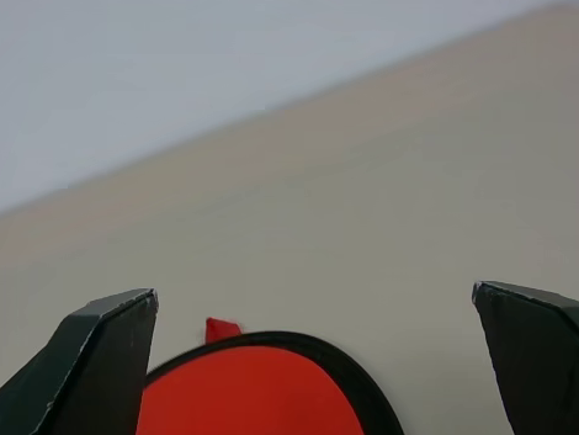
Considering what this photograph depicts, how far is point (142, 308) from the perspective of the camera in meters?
0.091

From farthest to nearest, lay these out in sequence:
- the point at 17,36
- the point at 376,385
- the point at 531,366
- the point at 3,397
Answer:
the point at 17,36, the point at 376,385, the point at 531,366, the point at 3,397

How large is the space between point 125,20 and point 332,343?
467 mm

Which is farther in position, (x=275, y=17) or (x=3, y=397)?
(x=275, y=17)

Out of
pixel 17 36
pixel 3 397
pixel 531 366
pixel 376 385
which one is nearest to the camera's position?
pixel 3 397

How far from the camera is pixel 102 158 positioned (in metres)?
0.616

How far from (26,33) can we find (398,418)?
0.554m

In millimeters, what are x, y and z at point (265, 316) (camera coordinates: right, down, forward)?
(-13, 52, 256)

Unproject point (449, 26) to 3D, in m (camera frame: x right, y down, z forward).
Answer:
(0.195, -0.233, 0.620)

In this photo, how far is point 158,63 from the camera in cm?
57.3

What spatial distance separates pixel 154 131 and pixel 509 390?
0.582 metres

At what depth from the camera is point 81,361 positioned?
64 mm

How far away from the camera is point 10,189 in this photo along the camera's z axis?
61.7 cm

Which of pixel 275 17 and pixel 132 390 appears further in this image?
pixel 275 17

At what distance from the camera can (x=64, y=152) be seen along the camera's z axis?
60.6cm

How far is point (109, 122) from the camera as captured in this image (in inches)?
23.56

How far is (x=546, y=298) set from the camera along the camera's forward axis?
8.3 centimetres

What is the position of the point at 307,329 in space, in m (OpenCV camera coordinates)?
(0.009, 0.056, 0.239)

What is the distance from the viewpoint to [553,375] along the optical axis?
2.99 inches

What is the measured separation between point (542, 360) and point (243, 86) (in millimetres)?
569

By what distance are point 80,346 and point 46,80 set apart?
0.581 m

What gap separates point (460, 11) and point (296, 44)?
0.204m
